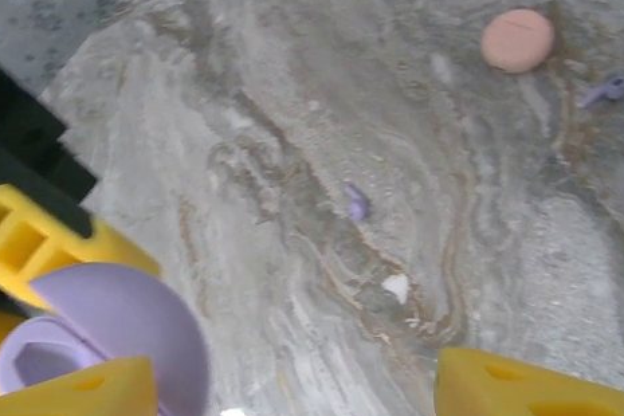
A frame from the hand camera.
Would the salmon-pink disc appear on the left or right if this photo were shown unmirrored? Right
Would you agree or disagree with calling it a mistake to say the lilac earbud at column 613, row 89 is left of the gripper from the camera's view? Agree
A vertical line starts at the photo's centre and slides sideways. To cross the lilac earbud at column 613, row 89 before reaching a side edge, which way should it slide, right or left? Right
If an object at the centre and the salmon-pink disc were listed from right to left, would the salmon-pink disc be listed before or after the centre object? Before
